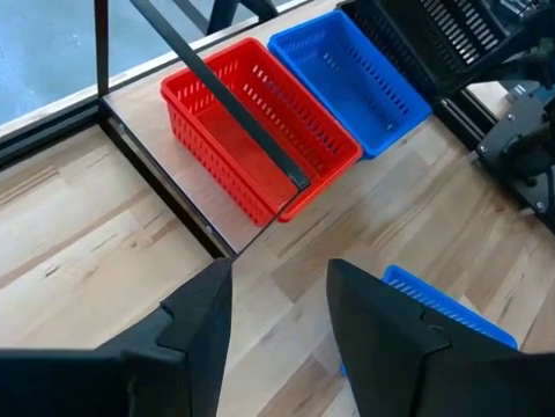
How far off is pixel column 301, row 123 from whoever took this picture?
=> 35.8 cm
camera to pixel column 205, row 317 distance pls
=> 6.8 cm
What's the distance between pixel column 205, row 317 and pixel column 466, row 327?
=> 4.7 cm
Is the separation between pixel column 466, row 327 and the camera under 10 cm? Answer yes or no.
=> yes
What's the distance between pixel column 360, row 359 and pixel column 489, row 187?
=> 54.7 cm
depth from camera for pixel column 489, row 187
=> 54.9 cm
